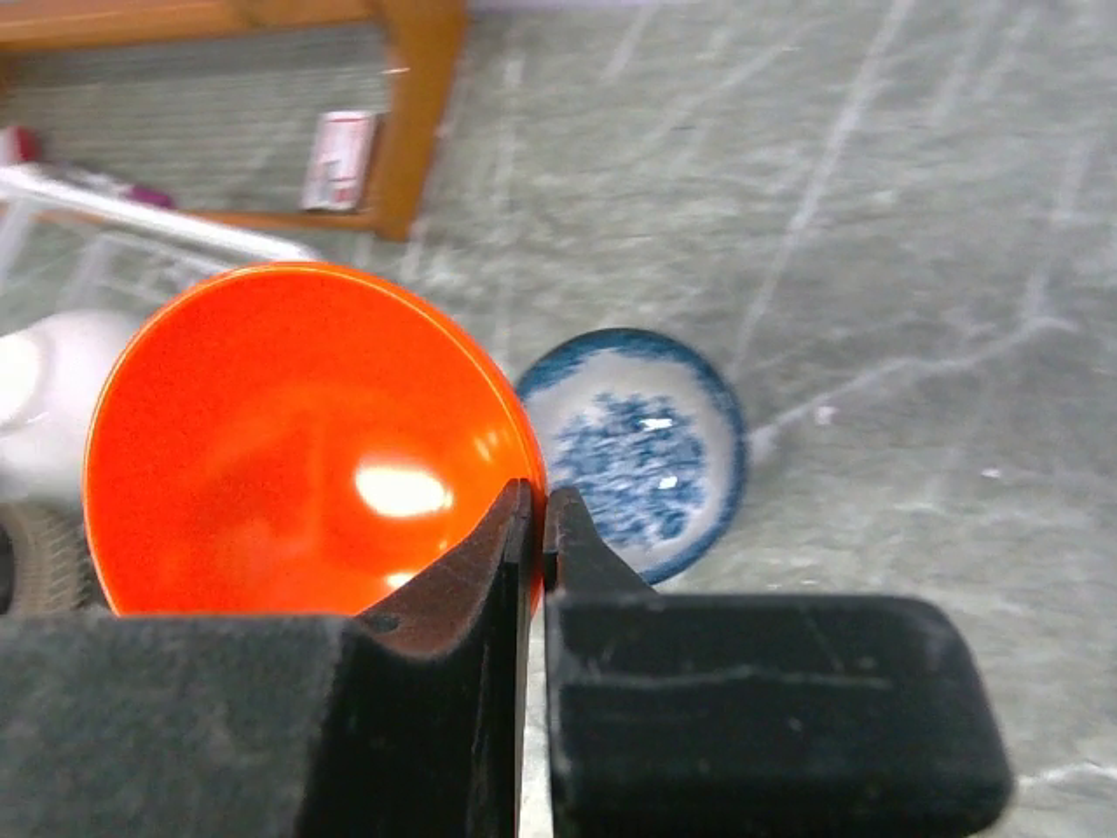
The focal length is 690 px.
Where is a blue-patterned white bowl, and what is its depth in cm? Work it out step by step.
Location: (637, 423)
Opposite edges: (554, 349), (728, 523)
Apparent size = √((728 − 554)² + (523 − 349)²) = 246 px
Physical size ≈ 11.3 cm
Depth = focal length × physical size ÷ apparent size = 690 × 11.3 ÷ 246 = 31.7 cm
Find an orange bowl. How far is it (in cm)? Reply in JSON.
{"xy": [304, 432], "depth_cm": 17.9}
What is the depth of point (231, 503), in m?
0.178
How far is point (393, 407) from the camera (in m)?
0.175
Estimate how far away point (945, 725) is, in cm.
3.1
